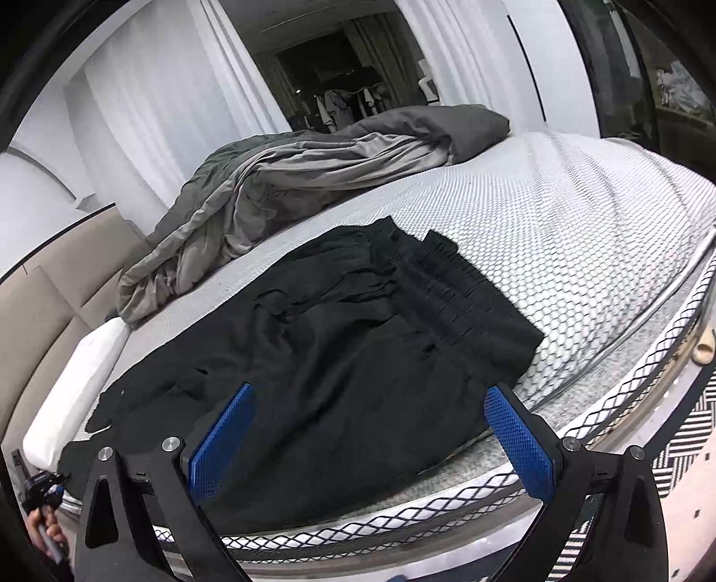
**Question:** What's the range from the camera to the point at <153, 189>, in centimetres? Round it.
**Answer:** 142 cm

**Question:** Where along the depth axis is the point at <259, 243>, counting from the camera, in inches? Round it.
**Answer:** 30 in

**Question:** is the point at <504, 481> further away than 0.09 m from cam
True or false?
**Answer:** true

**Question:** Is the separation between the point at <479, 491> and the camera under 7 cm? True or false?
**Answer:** false

